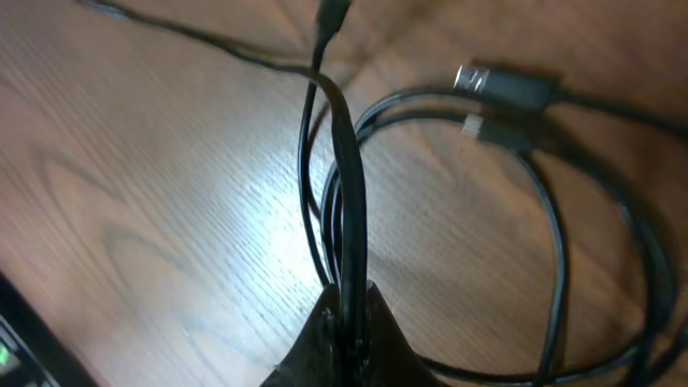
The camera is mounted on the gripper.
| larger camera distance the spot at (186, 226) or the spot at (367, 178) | the spot at (186, 226) |
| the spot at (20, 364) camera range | 36.6 cm |
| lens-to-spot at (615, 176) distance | 15.7 cm |
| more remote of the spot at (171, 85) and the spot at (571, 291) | the spot at (171, 85) |
